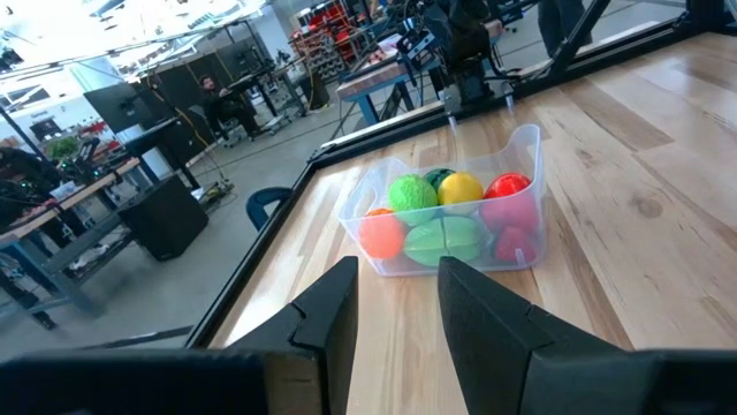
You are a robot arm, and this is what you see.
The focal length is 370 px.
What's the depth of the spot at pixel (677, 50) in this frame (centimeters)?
Roughly 58 centimeters.
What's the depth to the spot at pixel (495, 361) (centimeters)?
7 centimeters or so.
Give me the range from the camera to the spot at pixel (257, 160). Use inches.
Maybe 181 inches.
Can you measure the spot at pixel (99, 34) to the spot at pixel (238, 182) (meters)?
Approximately 2.58 meters.
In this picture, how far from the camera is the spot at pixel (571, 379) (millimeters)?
Depth: 48 millimeters.
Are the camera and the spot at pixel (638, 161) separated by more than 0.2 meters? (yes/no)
yes
